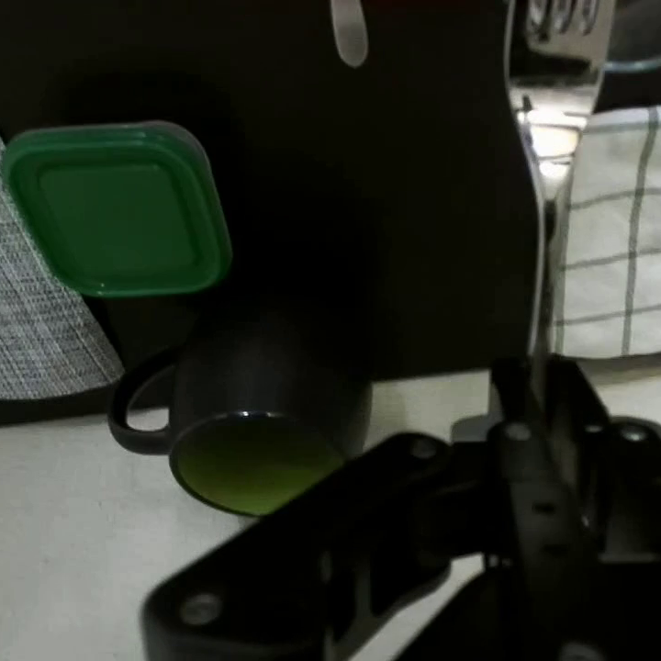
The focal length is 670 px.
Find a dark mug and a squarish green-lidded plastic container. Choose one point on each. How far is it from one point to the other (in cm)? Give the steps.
Dark mug: pixel (270, 400), depth ≈ 30.2 cm
Squarish green-lidded plastic container: pixel (110, 184), depth ≈ 29.8 cm
Offset across the image ≈ 11.9 cm
Depth offset = 30.2 - 29.8 = 0.4 cm
Distance = √(offset across the image² + depth offset²) = √(11.9² + 0.4²) = 11.9 cm
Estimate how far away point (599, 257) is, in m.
0.356
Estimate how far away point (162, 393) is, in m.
0.442
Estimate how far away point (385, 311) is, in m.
0.403
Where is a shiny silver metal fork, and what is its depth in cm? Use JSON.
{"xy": [559, 28], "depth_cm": 15.6}
